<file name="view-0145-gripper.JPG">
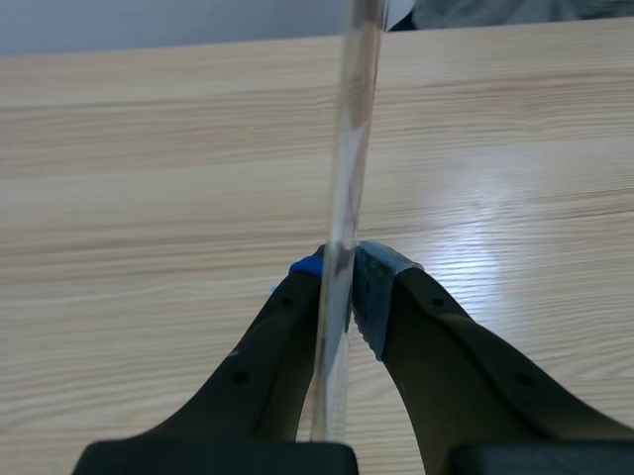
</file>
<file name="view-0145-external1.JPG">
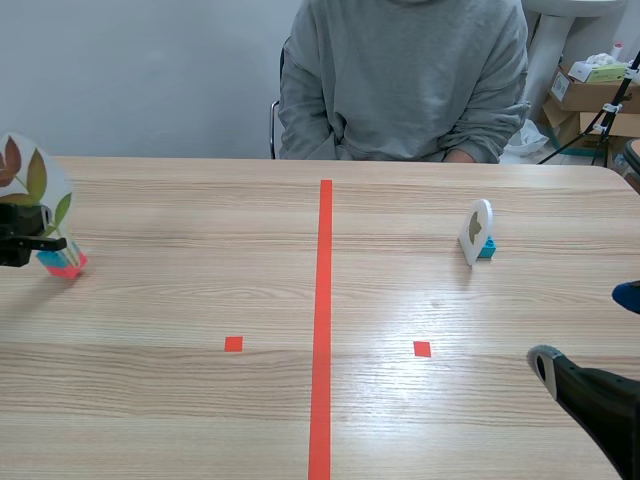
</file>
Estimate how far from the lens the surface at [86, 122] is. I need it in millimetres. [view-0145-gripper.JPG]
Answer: about 307 mm
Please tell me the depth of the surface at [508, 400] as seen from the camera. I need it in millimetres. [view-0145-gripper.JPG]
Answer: about 60 mm
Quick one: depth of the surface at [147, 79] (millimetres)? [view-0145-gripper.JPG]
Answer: about 329 mm
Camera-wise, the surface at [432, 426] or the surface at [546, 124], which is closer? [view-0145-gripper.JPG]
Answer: the surface at [432, 426]
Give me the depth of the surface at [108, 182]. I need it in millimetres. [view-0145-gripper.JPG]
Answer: about 276 mm
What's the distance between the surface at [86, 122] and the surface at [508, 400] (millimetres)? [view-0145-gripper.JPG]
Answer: about 349 mm
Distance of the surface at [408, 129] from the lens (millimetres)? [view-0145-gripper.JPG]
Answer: about 286 mm
